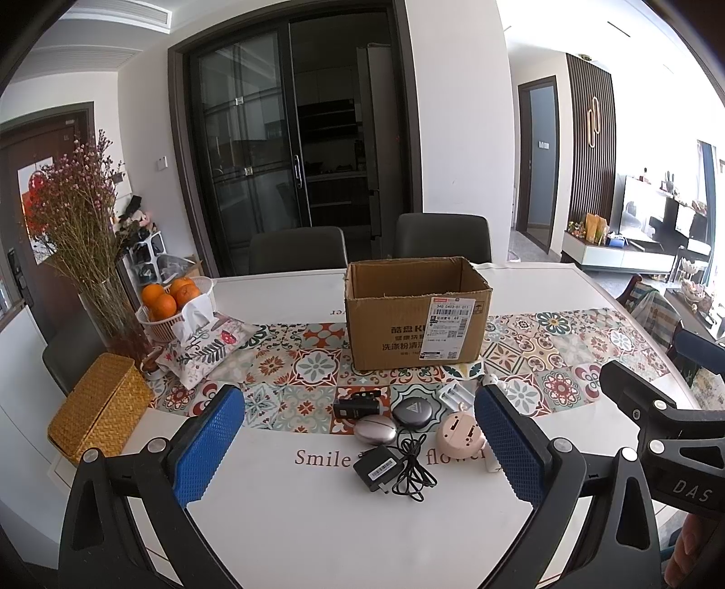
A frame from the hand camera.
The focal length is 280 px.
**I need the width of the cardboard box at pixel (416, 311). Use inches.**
9 inches

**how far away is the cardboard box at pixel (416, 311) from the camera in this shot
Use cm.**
It's about 44 centimeters away.

